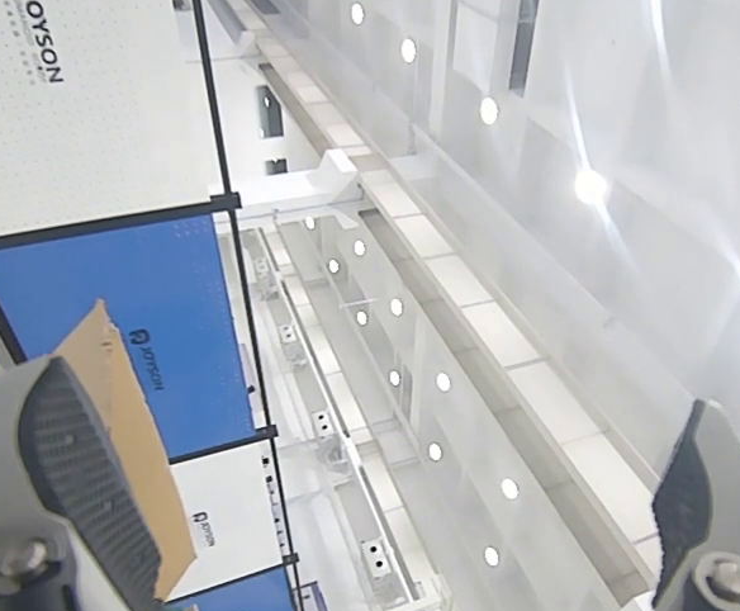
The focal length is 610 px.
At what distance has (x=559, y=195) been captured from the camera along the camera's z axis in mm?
8617

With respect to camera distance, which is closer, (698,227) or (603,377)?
(698,227)

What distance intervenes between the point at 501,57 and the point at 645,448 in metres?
5.932

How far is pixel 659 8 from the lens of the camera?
658.5cm

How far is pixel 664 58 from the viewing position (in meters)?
6.673

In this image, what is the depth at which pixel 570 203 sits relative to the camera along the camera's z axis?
840.7 centimetres

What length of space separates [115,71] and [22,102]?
13.43 inches

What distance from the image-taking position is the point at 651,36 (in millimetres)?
6749

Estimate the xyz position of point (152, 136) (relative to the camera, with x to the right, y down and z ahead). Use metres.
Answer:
(-0.828, -0.644, 2.399)

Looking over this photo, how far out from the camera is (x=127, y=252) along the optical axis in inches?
103.13

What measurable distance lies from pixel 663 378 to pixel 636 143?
2.816 m

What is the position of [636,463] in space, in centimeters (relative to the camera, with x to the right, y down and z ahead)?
(338.0, 198.8, 738.1)

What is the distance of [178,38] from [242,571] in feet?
11.625

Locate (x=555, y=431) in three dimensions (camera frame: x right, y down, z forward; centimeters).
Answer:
(243.5, 164.3, 772.8)

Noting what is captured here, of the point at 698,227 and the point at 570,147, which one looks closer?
the point at 698,227

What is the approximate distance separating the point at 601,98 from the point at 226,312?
636.7 centimetres

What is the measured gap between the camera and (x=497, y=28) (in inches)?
361.72

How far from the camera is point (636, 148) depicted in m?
7.271

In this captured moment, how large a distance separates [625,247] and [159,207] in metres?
6.580

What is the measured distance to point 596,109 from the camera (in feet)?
25.259
